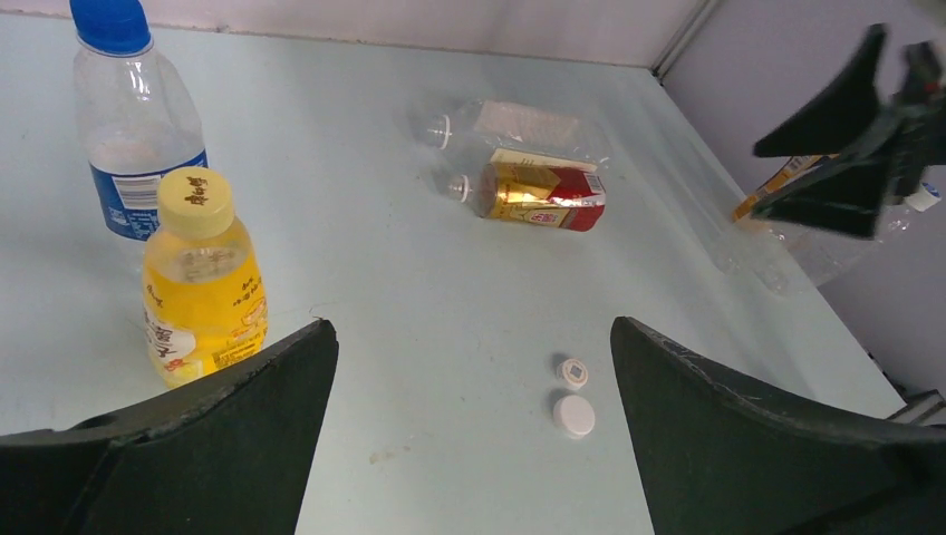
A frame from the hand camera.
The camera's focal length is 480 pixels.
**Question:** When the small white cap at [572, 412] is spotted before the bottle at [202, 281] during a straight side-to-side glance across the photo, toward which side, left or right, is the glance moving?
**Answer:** left

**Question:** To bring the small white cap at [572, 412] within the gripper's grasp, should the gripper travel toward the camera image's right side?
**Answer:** yes

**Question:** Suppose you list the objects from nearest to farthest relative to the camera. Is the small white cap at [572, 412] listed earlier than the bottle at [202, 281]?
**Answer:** no

